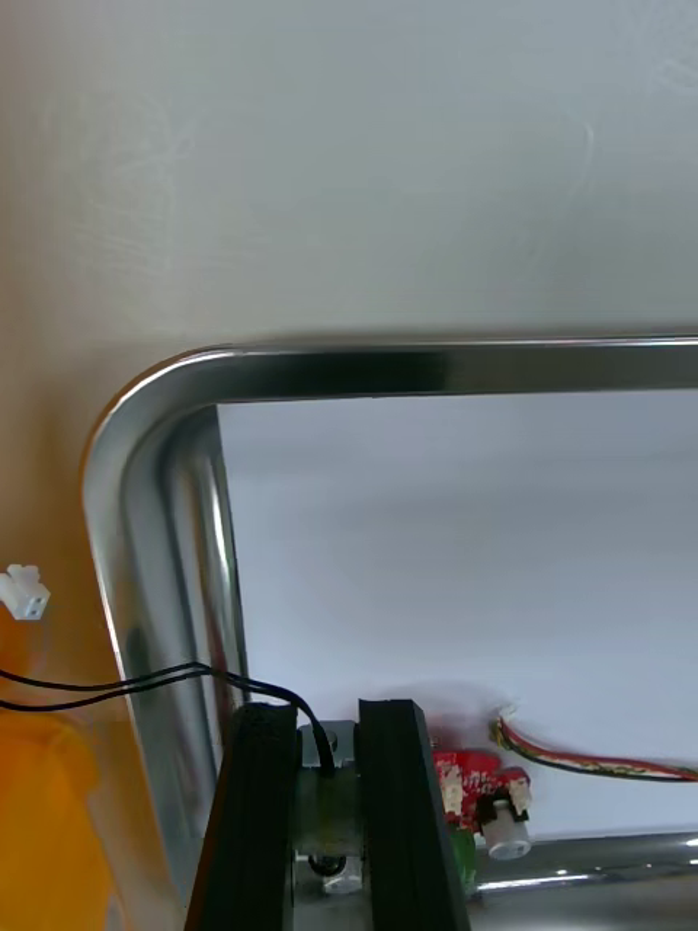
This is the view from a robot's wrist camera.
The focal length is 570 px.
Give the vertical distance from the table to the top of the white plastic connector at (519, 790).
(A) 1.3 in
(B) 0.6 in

(B) 0.6 in

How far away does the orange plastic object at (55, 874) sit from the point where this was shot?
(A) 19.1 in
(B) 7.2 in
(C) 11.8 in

(B) 7.2 in

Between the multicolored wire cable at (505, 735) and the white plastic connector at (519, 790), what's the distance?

0.8 in

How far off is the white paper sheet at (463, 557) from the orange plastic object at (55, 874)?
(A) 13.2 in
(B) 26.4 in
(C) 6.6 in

(C) 6.6 in

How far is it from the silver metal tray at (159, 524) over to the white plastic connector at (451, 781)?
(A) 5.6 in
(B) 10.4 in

(A) 5.6 in

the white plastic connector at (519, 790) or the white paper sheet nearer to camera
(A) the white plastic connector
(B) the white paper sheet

(B) the white paper sheet

